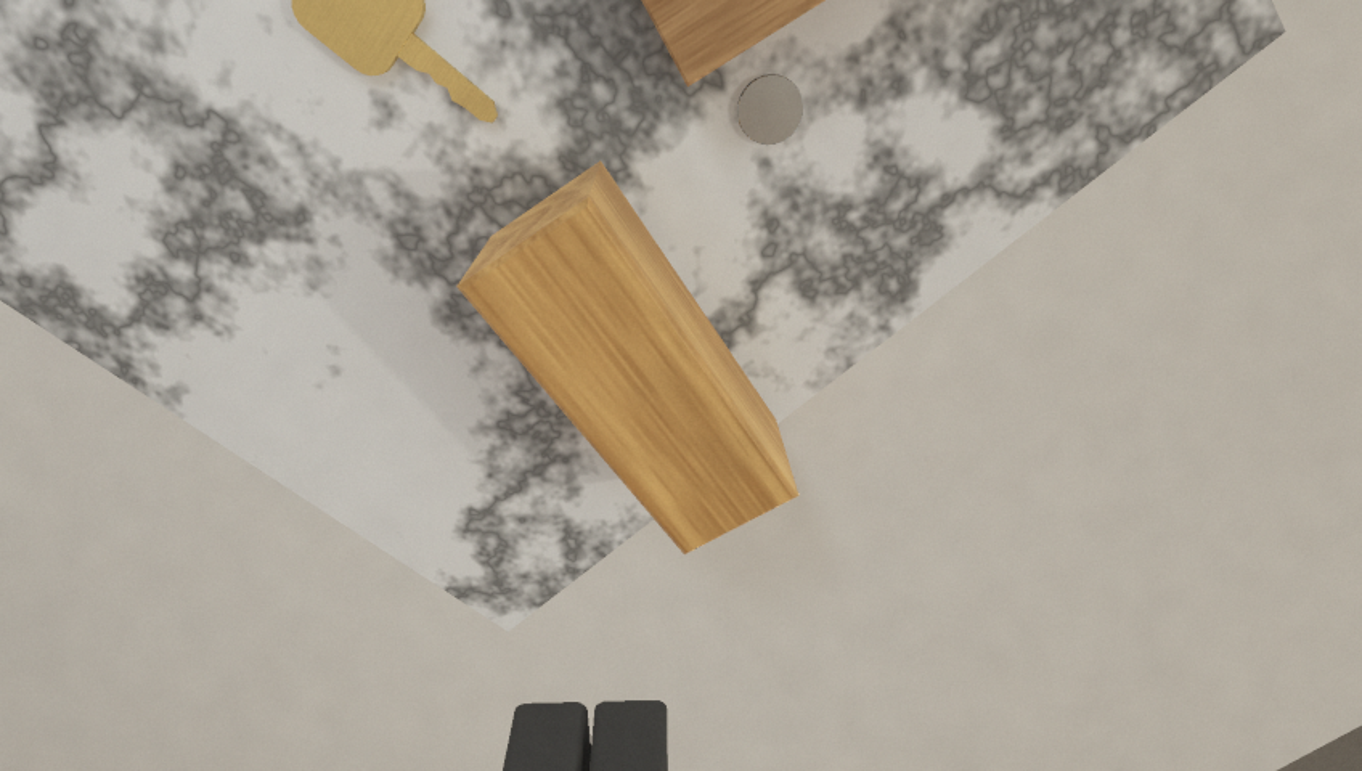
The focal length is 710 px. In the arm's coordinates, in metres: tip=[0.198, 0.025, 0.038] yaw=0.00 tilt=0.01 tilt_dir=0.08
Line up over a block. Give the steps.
Block: at (632, 360)
Where the gripper would land: (622, 371)
Offset right in the image ≈ 0.003 m
Offset up in the image ≈ 0.004 m
Image right, in the arm's axes = (cos(yaw), sin(yaw)) = (cos(0.00), sin(0.00)) = (1.000, 0.000)
Image up, in the arm's axes = (-sin(yaw), cos(yaw)) = (0.000, 1.000)
Move = offset right × image right + offset up × image up = 0.003 × (1.000, 0.000) + 0.004 × (0.000, 1.000) = (0.003, 0.004) m
Target = tip + move = (0.198, 0.025) + (0.003, 0.004) = (0.201, 0.029) m
Length of the move = √(0.003² + 0.004²) = 0.005 m
Lined up before the move (within 0.02 m)? 0.005 < 0.02, so yes
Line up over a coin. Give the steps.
Coin: at (770, 110)
Where the gripper would land: (622, 371)
Offset right in the image ≈ 0.043 m
Offset up in the image ≈ 0.059 m
Image right, in the arm's axes = (cos(yaw), sin(yaw)) = (cos(0.00), sin(0.00)) = (1.000, 0.000)
Image up, in the arm's axes = (-sin(yaw), cos(yaw)) = (0.000, 1.000)
Move = offset right × image right + offset up × image up = 0.043 × (1.000, 0.000) + 0.059 × (0.000, 1.000) = (0.043, 0.059) m
Target = tip + move = (0.198, 0.025) + (0.043, 0.059) = (0.241, 0.084) m
Length of the move = √(0.043² + 0.059²) = 0.073 m
Lined up before the move (within 0.02 m)? 0.073 ≥ 0.02, so no
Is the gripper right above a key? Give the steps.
Key: at (387, 40)
Where the gripper would land: (622, 371)
Offset right in the image ≈ -0.060 m
Offset up in the image ≈ 0.077 m
Image right, in the arm's axes = (cos(yaw), sin(yaw)) = (cos(0.00), sin(0.00)) = (1.000, 0.000)
Image up, in the arm's axes = (-sin(yaw), cos(yaw)) = (0.000, 1.000)
Move = offset right × image right + offset up × image up = -0.060 × (1.000, 0.000) + 0.077 × (0.000, 1.000) = (-0.060, 0.077) m
Target = tip + move = (0.198, 0.025) + (-0.060, 0.077) = (0.138, 0.102) m
Length of the move = √((-0.060)² + 0.077²) = 0.098 m
Lined up (within 0.02 m)? 0.098 ≥ 0.02, so no
